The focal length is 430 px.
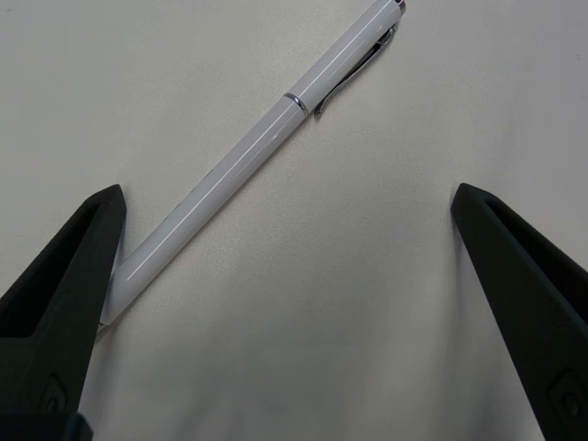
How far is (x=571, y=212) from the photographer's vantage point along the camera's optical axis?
0.132m

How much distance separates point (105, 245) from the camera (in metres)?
0.100

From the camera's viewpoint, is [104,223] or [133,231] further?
[133,231]

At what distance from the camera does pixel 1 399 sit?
6.0cm

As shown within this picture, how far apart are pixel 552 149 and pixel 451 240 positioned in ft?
0.138

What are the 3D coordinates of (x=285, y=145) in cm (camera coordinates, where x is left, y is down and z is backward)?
(0.3, -2.2, -12.6)

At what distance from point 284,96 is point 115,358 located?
3.50 inches

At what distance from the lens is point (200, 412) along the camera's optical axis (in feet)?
0.382

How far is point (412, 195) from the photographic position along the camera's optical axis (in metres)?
0.128

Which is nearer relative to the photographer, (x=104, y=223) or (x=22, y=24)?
(x=104, y=223)

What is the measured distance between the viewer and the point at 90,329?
3.48 inches

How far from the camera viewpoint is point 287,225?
12.4 cm

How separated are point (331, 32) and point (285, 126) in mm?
34

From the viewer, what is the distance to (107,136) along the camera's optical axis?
12.3cm

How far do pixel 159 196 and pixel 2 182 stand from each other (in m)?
0.046

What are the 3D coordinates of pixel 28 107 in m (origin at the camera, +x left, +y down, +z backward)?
(0.079, -0.034, -0.122)

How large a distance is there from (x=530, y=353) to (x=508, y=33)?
9.8cm

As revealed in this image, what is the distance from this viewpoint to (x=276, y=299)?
121 mm

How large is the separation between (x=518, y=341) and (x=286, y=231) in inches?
2.43

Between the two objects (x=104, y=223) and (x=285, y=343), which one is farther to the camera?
(x=285, y=343)

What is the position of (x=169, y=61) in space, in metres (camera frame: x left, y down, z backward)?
(0.038, -0.048, -0.127)
